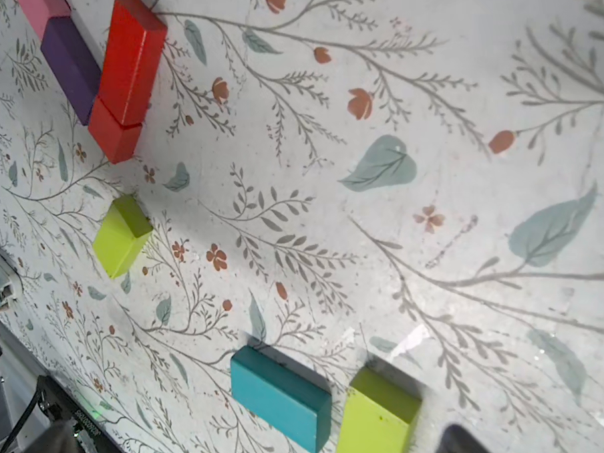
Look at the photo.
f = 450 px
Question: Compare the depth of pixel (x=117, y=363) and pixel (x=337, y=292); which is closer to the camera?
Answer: pixel (x=337, y=292)

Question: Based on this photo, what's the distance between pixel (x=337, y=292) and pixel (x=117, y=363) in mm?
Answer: 273 millimeters

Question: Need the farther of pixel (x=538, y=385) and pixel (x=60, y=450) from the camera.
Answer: pixel (x=538, y=385)

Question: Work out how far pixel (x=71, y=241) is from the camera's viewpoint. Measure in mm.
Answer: 379 millimeters

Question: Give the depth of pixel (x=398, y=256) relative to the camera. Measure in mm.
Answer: 193 millimeters

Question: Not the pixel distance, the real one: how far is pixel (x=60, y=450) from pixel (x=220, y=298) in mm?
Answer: 188 millimeters

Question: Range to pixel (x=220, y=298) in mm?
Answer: 276 millimeters

